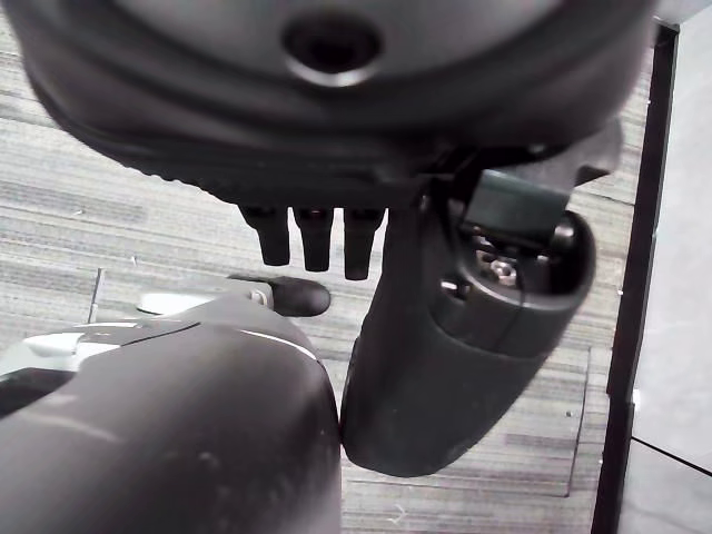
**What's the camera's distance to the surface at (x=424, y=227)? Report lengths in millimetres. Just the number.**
69

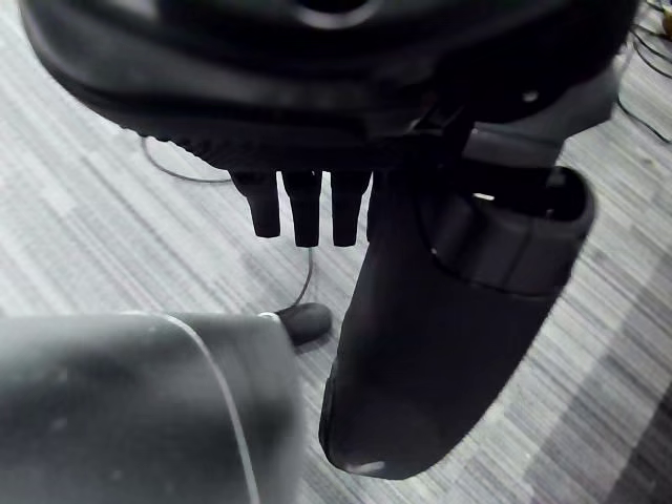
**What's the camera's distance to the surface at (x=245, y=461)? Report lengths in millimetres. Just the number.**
163

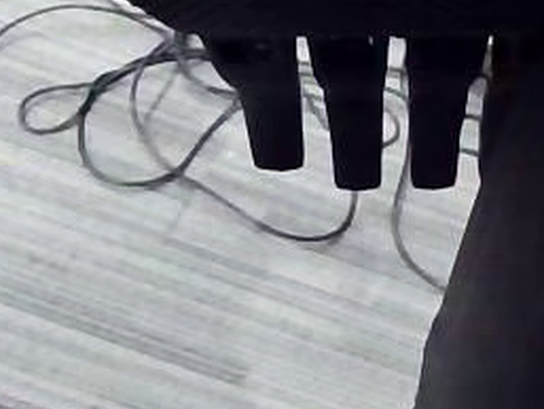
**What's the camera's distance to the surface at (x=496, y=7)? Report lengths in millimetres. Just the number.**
65

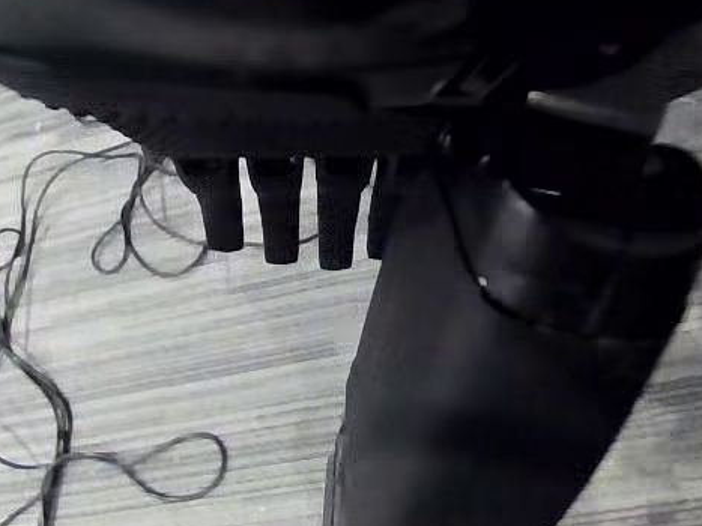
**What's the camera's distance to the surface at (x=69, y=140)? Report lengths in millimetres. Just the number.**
858

